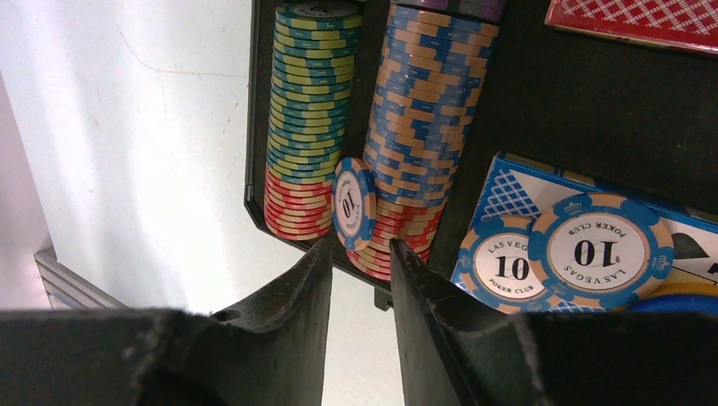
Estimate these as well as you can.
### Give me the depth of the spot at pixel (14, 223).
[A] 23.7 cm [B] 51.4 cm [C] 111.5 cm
B

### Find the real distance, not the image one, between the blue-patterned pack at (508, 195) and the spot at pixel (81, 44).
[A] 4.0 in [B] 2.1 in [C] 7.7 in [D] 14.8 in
D

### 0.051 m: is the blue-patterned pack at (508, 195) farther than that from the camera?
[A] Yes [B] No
A

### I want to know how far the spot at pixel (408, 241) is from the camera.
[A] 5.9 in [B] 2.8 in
A

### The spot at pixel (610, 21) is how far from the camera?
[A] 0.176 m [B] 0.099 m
B

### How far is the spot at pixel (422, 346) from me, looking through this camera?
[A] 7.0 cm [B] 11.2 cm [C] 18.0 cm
A

